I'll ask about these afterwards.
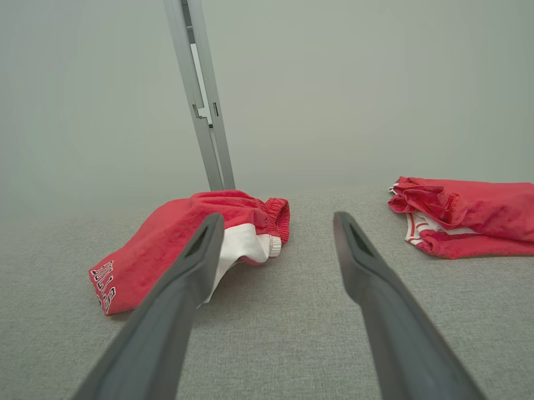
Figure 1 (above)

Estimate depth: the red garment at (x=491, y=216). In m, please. Estimated at 0.292 meters.
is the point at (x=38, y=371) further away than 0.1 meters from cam Yes.
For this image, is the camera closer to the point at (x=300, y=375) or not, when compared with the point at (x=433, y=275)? Yes.
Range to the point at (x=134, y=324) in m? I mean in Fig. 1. Estimated at 0.064 meters.
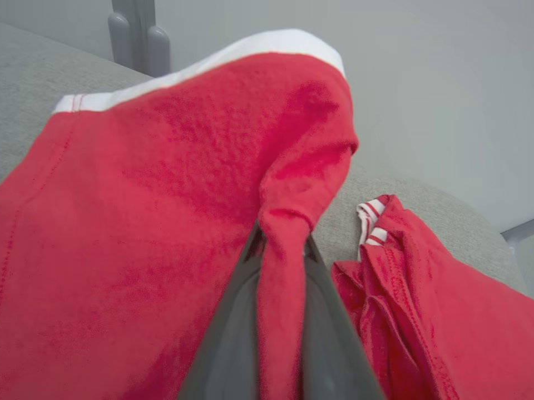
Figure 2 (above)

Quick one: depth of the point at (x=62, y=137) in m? Depth: 0.164 meters.
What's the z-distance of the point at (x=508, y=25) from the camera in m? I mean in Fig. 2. Roughly 0.363 meters from the viewpoint.
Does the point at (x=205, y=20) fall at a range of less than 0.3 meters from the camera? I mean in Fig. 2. No.
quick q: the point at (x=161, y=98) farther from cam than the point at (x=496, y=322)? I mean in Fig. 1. Yes.
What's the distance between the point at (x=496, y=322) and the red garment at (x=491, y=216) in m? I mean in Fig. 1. Best guess: 0.120 meters.
